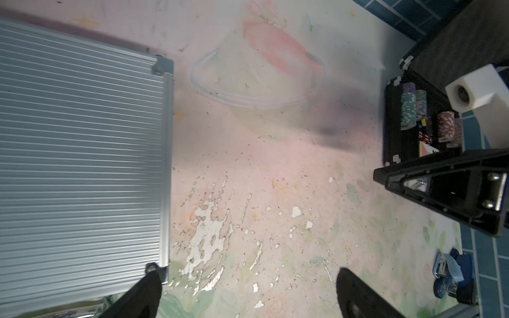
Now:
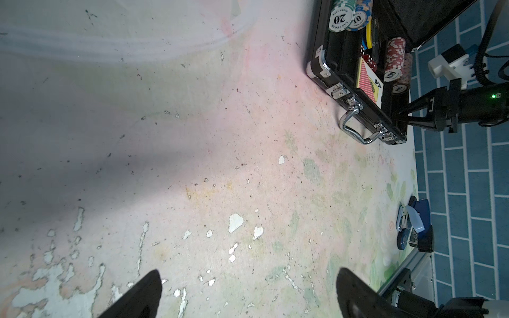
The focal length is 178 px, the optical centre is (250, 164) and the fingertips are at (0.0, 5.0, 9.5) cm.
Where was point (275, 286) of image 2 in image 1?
[316, 270]
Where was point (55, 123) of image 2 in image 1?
[225, 133]
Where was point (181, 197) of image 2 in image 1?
[269, 185]
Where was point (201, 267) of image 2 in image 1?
[272, 233]
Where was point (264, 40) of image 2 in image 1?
[328, 101]
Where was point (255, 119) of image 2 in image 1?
[316, 149]
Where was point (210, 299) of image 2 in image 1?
[274, 257]
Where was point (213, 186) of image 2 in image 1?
[286, 184]
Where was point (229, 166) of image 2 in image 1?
[297, 174]
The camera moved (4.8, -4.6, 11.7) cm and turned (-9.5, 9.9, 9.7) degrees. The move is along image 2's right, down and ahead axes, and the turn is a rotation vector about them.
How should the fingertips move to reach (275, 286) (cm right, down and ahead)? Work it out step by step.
In image 1: (316, 270)
Lens distortion: small
Without the rotation = (316, 270) rotated by (9.5, -9.9, -9.7) degrees = (292, 221)
Disparity in y = 221 - 286 = -65 px
Pixels from centre = 221 - 164 = 57 px
Depth = (focal length · move down - pixels from centre · move ahead) / disparity = (178 · (-4.6) - 57 · 11.7) / (-65) = (-818.8 - 666.9) / (-65) = -1485.7 / (-65) = 22.9 cm
Right of the camera ≈ 3.2 cm
Down from the camera ≈ 14.6 cm
Offset = (right, down, depth) - fingertips = (3.2, 14.6, 22.9) - (0.0, 5.0, 9.5) = (3.2, 9.6, 13.4) cm
Would the fingertips close on that exact spot? no
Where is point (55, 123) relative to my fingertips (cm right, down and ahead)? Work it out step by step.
In image 1: (225, 133)
Lens distortion: small
Without the rotation = (225, 133) rotated by (9.5, -9.9, -9.7) degrees = (183, 107)
Disparity in x = 183 - 55 = 128 px
Pixels from centre = 183 - 250 = -67 px
Depth = (focal length · move right - pixels from centre · move ahead) / disparity = (178 · 4.8 - (-67) · 11.7) / 128 = (854.4 - (-783.9)) / 128 = 1638.3 / 128 = 12.8 cm
Right of the camera ≈ -14.1 cm
Down from the camera ≈ -2.8 cm
Offset = (right, down, depth) - fingertips = (-14.1, -2.8, 12.8) - (0.0, 5.0, 9.5) = (-14.1, -7.8, 3.3) cm
Would the fingertips close on that exact spot? no
